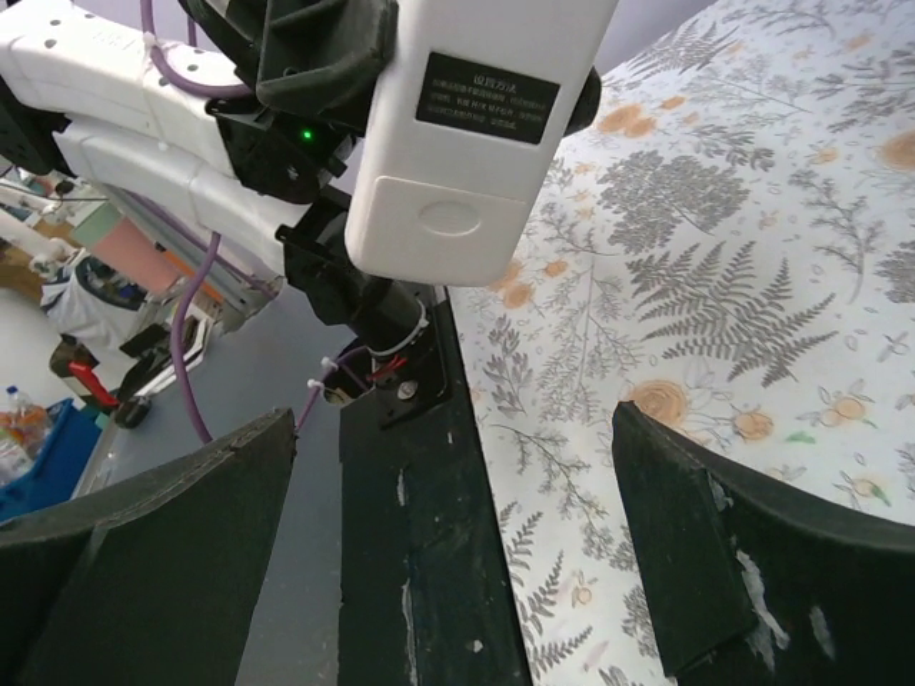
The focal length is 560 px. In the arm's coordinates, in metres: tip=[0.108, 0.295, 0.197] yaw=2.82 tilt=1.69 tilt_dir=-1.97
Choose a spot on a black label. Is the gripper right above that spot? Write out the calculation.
Black label: at (468, 96)
Going straight down, the gripper lands at: (664, 648)
Offset right in the image: about 0.037 m (measured parallel to the ground, though from here the point appears left of the landing spot)
Offset up in the image: about 0.053 m
Image right, in the arm's axes = (cos(yaw), sin(yaw)) = (cos(2.82), sin(2.82)) = (-0.949, 0.316)
Image up, in the arm's axes = (-sin(yaw), cos(yaw)) = (-0.316, -0.949)
Move = offset right * image right + offset up * image up = 0.037 * (-0.949, 0.316) + 0.053 * (-0.316, -0.949) = (-0.052, -0.039) m
Target = tip + move = (0.108, 0.295) + (-0.052, -0.039) = (0.056, 0.256) m
Distance to move = sqrt((-0.052)^2 + (-0.039)^2) = 0.065 m
Lined up (within 0.02 m)? 0.065 >= 0.02, so no
